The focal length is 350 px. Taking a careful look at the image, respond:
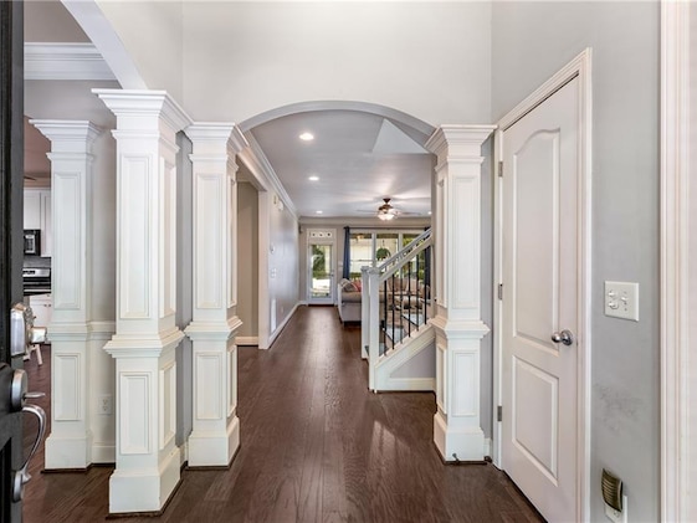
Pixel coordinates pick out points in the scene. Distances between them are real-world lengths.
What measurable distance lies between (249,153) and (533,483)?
11.8 feet

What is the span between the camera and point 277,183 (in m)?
5.73

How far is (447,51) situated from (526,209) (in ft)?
3.86

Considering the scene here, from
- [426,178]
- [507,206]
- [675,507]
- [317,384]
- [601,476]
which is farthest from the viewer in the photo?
[426,178]

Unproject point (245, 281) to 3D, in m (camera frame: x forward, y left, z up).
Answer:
(5.41, 1.58, -0.30)

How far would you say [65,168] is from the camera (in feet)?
7.05

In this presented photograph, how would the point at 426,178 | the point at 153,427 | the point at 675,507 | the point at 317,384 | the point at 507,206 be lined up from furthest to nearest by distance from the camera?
the point at 426,178 > the point at 317,384 > the point at 507,206 > the point at 153,427 > the point at 675,507

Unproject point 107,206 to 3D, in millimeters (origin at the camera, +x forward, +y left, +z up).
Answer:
(2210, 1519, 344)

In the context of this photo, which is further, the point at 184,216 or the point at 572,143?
the point at 184,216

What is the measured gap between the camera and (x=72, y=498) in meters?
1.94

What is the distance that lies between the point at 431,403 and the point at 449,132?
235cm

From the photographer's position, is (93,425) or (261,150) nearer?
(93,425)

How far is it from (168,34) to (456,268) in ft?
7.21

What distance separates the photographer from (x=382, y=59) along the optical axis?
228cm

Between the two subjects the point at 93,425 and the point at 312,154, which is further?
the point at 312,154

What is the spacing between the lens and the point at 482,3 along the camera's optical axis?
232 centimetres

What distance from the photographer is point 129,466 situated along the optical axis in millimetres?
1818

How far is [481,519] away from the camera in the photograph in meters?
1.82

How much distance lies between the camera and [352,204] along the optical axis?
8213mm

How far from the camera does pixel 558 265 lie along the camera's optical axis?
1.70m

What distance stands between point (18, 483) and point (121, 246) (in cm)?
129

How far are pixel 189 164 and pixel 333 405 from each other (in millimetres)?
2314

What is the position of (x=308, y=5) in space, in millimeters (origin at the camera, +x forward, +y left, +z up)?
(2236, 253, 1615)
